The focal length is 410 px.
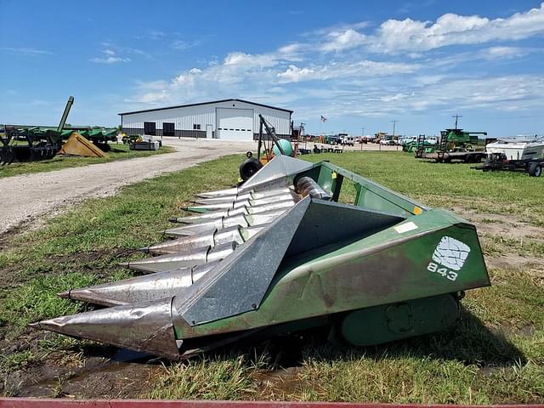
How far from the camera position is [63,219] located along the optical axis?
606 centimetres

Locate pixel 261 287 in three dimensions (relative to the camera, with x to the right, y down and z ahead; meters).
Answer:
(-0.05, 0.41, 2.04)

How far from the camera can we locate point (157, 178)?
1209cm

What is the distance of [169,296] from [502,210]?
7839mm

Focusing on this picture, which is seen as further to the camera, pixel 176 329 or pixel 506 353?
pixel 506 353

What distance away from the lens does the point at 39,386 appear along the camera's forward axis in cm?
211

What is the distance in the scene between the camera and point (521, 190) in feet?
37.4

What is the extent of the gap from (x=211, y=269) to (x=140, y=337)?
0.51 meters

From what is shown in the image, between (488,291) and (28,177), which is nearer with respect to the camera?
(488,291)

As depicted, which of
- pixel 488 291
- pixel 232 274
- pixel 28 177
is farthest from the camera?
pixel 28 177

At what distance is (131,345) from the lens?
2.12m

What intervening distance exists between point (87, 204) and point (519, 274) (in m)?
6.68

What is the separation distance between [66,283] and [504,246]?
16.9 feet

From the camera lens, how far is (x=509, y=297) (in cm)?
361

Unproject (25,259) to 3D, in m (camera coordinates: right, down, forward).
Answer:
(-2.47, 0.56, 4.14)

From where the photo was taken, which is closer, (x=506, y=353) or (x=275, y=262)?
(x=275, y=262)

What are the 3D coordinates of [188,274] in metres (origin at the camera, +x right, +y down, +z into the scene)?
(-0.51, 0.42, 2.51)

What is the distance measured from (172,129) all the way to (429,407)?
60.9m

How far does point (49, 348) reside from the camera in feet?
8.07

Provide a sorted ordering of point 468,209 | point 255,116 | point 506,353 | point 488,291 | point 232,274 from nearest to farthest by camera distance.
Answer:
point 232,274 → point 506,353 → point 488,291 → point 468,209 → point 255,116

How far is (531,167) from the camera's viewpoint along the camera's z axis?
617 inches

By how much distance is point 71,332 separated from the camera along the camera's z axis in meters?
2.16

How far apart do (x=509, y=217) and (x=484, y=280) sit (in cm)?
647
